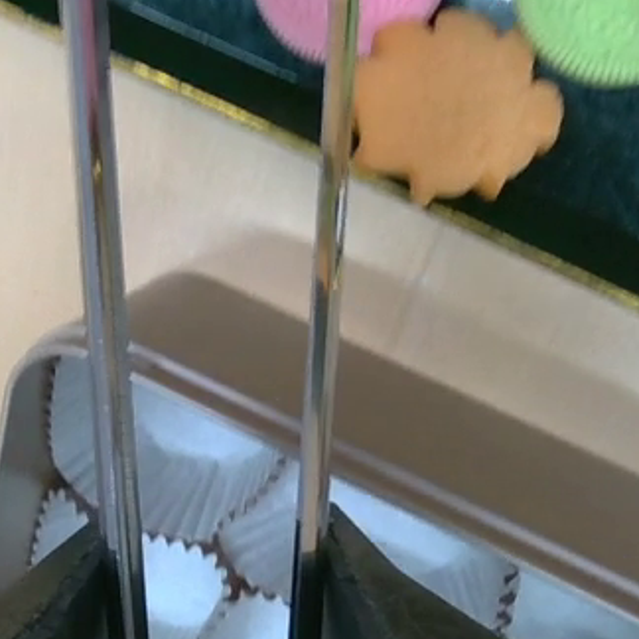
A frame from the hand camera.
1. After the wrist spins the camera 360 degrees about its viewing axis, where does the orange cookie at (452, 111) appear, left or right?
right
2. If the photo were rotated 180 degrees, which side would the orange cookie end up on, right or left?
left
